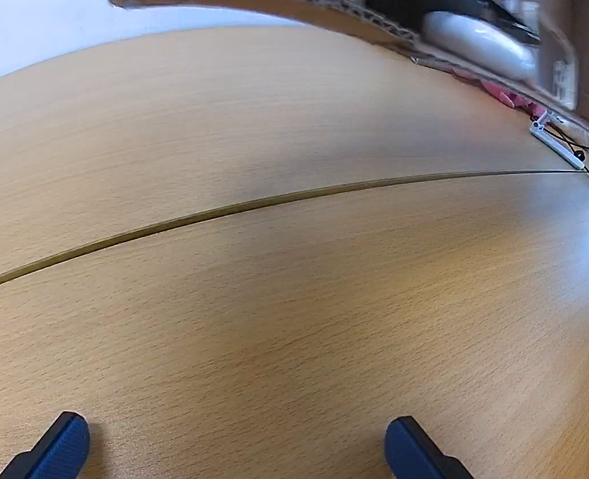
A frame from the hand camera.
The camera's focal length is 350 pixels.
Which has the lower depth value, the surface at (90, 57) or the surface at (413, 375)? Going with the surface at (413, 375).
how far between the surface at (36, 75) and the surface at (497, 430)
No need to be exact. Close to 73 cm.
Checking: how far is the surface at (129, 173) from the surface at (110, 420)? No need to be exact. I'd say 16 cm.
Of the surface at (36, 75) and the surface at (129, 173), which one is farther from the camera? It's the surface at (36, 75).
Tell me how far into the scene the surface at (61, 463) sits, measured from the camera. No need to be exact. It's 7 cm away.
